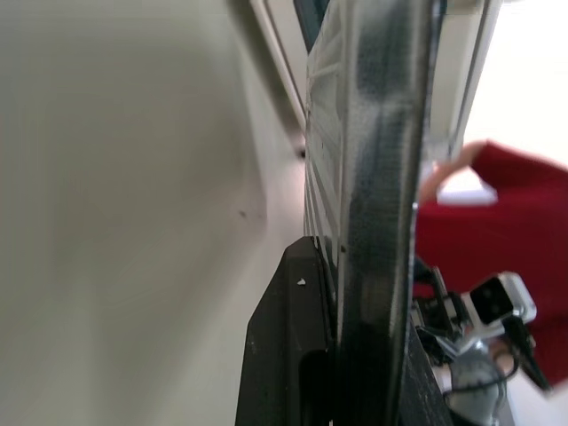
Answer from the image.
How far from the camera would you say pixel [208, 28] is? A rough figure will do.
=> About 21 cm.
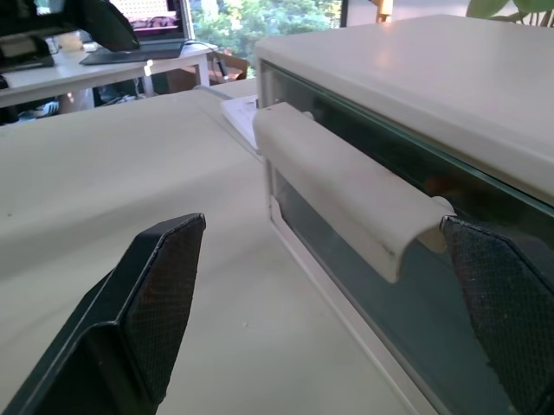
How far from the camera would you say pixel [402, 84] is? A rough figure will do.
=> About 16 cm.
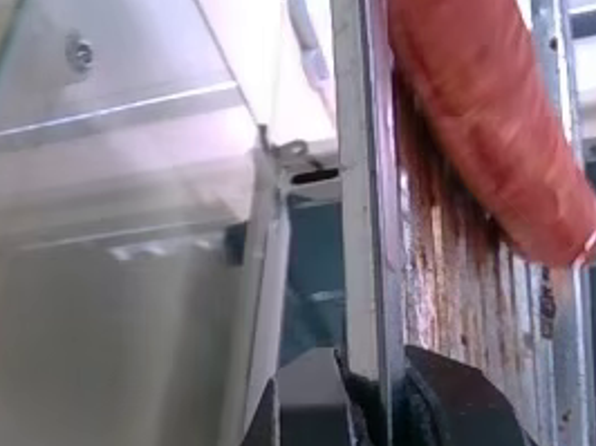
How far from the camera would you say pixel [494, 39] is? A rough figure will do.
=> About 12 cm.
